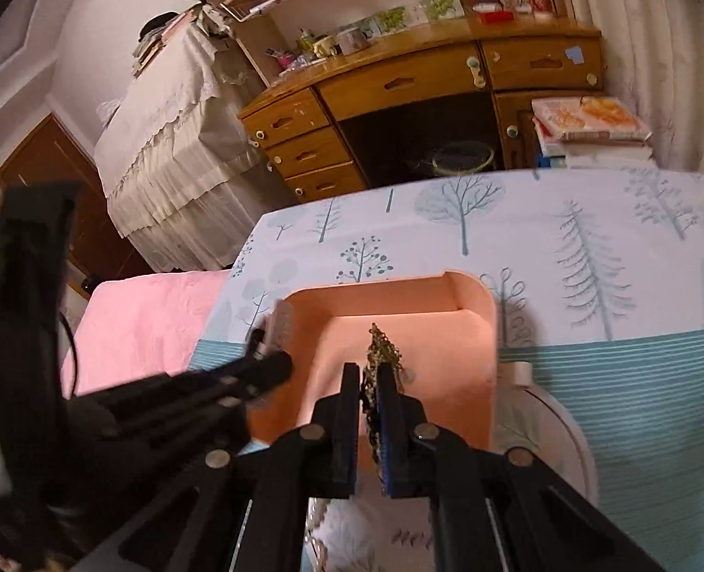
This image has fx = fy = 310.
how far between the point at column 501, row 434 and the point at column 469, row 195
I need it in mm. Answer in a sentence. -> The direct distance between the point at column 501, row 434 and the point at column 469, row 195 works out to 233 mm.
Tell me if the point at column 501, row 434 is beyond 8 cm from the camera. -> yes
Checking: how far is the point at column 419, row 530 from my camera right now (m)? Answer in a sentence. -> The point at column 419, row 530 appears at a camera distance of 0.144 m.
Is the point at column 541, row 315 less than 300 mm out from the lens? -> yes
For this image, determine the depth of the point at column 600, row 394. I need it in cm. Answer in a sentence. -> In this image, the depth of the point at column 600, row 394 is roughly 13.9 cm.
